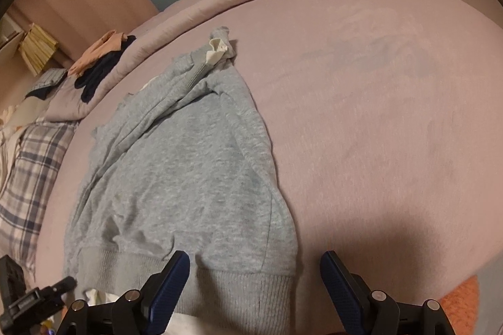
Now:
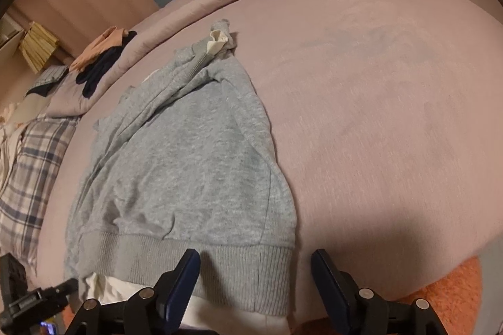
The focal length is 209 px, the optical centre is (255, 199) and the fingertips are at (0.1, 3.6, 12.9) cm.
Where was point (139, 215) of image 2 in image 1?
[138, 233]
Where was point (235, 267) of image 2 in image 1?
[236, 294]
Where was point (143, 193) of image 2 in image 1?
[142, 210]
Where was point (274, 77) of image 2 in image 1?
[275, 91]
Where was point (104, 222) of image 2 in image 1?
[104, 239]
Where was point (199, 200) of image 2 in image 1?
[199, 222]
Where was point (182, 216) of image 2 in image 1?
[182, 239]
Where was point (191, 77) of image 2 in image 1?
[189, 88]
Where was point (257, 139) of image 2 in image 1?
[258, 163]
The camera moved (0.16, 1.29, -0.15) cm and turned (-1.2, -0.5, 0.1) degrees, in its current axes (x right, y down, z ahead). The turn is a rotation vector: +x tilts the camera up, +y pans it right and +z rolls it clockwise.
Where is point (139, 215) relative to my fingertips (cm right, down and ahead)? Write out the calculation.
Match in image 1: (138, 233)
Lens distortion: too large to triangulate
Depth by eye ≈ 16.7 cm
Right of the camera ≈ -10.5 cm
Down from the camera ≈ 1.4 cm
Offset = (right, down, depth) - fingertips = (-10.5, 1.4, 16.7) - (0.1, 3.6, 12.9) = (-10.6, -2.2, 3.8) cm
Between the fingers? no
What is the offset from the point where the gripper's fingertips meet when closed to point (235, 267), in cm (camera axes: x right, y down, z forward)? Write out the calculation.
Match in image 1: (236, 294)
Lens distortion: too large to triangulate
Depth by eye ≈ 11.2 cm
Right of the camera ≈ -1.1 cm
Down from the camera ≈ 3.8 cm
Offset = (right, down, depth) - fingertips = (-1.1, 3.8, 11.2) - (0.1, 3.6, 12.9) = (-1.2, 0.2, -1.7) cm
Between the fingers? yes
